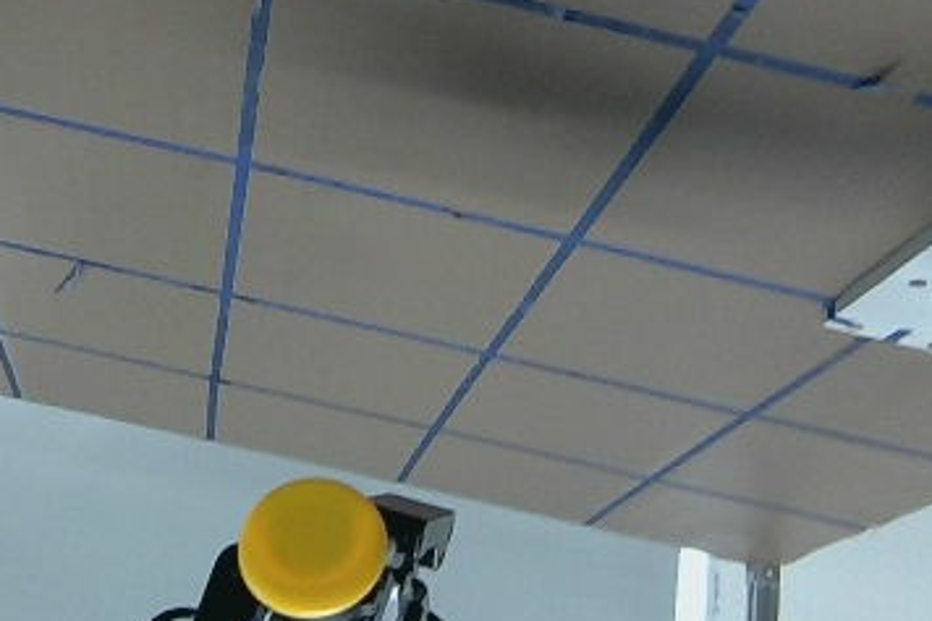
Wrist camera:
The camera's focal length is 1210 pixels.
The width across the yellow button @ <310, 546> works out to 51mm.
